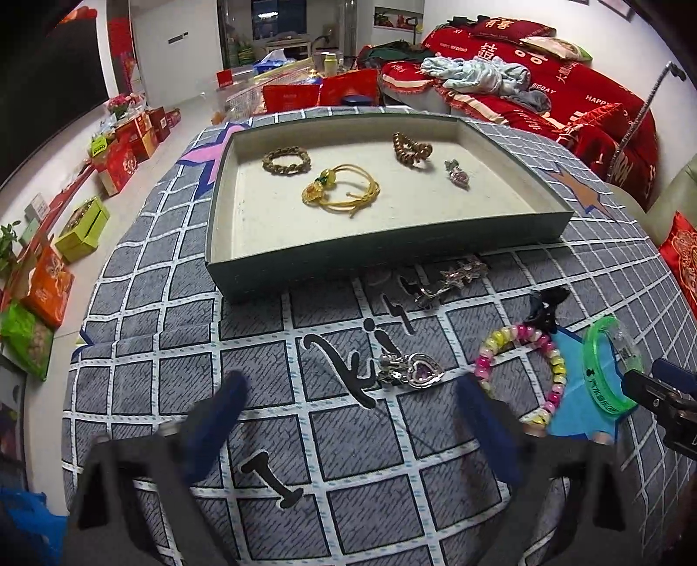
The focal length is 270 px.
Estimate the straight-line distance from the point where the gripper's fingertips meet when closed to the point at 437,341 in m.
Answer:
0.049

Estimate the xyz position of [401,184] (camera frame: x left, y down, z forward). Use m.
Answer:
(-0.044, -0.100, 0.220)

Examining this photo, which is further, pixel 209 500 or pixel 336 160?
pixel 336 160

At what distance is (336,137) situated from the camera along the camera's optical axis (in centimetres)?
26.9

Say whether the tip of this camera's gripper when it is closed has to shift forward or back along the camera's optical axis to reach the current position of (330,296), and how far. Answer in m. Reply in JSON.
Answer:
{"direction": "forward", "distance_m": 0.023}

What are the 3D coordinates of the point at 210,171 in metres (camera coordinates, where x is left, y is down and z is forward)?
(0.158, -0.143, 0.248)

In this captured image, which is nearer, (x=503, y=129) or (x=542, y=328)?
(x=542, y=328)

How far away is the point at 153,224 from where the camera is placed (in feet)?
0.648

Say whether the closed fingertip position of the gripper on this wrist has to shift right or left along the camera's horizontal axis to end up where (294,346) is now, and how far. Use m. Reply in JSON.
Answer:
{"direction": "left", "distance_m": 0.029}

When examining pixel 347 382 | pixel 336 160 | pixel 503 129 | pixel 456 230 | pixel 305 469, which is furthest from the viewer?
pixel 503 129

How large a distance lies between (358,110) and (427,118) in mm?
139

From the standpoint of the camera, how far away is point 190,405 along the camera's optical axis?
0.115 metres

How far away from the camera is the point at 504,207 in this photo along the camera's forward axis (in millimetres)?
215

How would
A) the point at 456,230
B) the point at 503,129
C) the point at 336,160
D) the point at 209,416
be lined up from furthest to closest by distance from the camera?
the point at 503,129, the point at 336,160, the point at 456,230, the point at 209,416

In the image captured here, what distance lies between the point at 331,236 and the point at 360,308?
0.197ft

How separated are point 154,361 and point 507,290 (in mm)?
230

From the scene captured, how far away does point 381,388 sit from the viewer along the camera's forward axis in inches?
4.92

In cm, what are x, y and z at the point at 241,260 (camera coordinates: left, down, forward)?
(5.5, -1.9, 12.5)

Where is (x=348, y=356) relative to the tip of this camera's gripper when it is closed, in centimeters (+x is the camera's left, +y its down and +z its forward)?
(0.1, -0.6, 0.3)

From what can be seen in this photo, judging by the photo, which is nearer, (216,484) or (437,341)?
(216,484)

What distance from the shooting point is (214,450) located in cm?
7.3

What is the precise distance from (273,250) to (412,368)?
3.56 inches

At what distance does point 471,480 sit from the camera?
97 millimetres

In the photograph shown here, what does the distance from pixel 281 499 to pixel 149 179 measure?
6.869ft

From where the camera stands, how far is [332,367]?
0.130 m

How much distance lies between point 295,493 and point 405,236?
14.2cm

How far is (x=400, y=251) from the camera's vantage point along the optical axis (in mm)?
155
